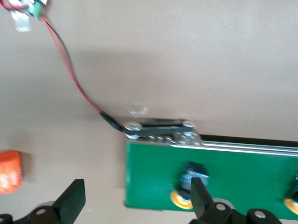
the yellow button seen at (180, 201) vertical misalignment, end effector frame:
Down: 118 mm
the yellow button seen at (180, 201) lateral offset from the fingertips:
Right: 67 mm
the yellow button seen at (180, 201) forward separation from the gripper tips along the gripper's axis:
165 mm
